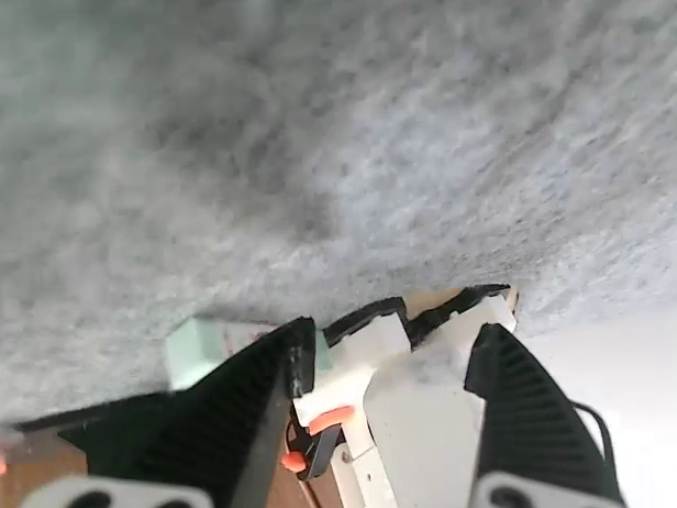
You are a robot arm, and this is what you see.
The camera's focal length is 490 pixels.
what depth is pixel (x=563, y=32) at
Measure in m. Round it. 0.10 metres
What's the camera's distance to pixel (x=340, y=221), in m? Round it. 0.12 metres
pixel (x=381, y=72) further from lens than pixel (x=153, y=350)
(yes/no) no
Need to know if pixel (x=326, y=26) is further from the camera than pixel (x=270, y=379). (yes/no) no
